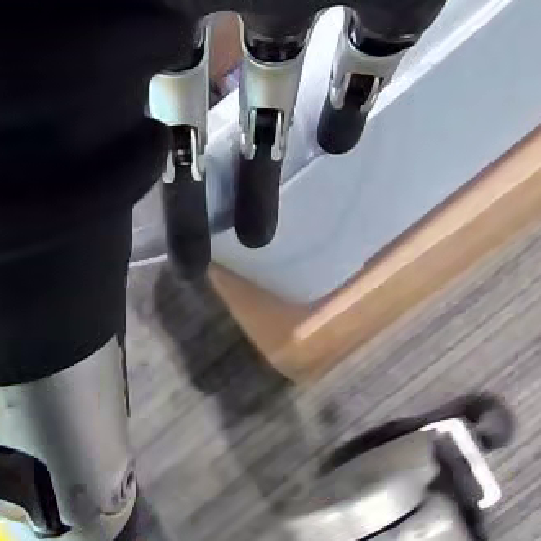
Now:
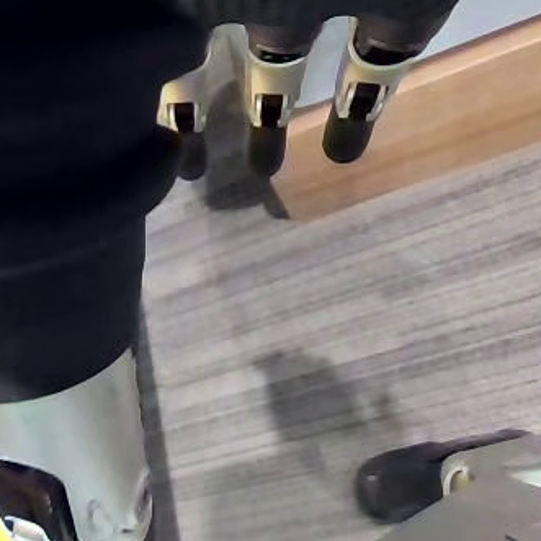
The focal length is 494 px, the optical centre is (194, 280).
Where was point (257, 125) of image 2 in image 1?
on the gripper
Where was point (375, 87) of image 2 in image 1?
on the gripper
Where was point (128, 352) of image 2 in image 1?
on the gripper
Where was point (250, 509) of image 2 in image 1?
out of view
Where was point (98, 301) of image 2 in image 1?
on the gripper
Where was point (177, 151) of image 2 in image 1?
on the gripper
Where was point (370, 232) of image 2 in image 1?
[390, 377]
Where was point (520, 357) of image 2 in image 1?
out of view
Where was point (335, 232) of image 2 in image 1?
[355, 387]
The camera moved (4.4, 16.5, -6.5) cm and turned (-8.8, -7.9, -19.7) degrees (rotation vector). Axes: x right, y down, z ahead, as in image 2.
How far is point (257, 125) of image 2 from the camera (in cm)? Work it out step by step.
Same point in image 1: it moves with the camera, so can't triangulate
Depth ≈ 17.7 cm
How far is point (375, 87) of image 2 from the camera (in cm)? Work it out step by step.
Same point in image 1: it moves with the camera, so can't triangulate
Depth ≈ 14.2 cm
